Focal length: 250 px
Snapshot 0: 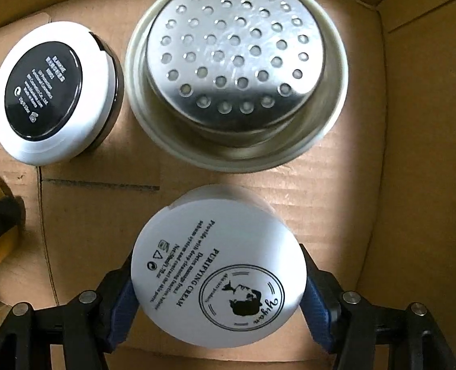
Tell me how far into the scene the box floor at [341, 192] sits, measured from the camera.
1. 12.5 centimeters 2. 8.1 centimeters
1
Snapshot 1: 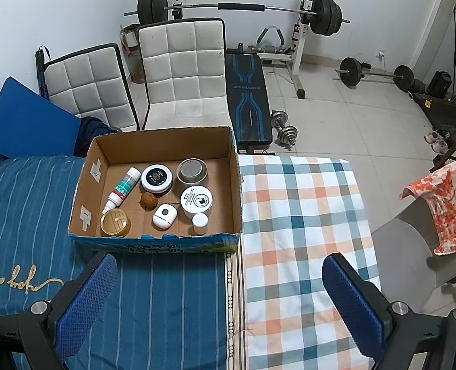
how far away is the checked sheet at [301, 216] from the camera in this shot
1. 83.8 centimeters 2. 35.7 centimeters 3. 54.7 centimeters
3
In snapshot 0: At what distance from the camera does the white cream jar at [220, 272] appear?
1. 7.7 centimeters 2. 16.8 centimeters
1
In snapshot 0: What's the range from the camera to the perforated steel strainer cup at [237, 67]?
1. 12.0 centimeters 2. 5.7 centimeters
2
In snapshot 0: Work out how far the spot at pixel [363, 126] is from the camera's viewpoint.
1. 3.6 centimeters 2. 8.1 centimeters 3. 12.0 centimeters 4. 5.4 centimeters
3
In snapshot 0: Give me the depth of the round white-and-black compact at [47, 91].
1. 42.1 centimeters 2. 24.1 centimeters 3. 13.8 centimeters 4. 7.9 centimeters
4
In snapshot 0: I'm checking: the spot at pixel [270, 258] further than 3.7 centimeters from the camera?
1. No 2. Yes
2
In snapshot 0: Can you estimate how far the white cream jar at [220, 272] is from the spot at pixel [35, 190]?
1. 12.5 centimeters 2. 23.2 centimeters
1
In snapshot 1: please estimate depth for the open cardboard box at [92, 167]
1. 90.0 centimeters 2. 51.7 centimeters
2
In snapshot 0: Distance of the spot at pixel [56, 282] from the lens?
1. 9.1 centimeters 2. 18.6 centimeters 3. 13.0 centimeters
3
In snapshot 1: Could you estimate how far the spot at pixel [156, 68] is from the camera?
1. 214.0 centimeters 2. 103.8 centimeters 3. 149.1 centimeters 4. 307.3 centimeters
2
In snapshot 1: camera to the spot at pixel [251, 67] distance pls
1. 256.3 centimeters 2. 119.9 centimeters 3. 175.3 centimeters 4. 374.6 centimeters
3
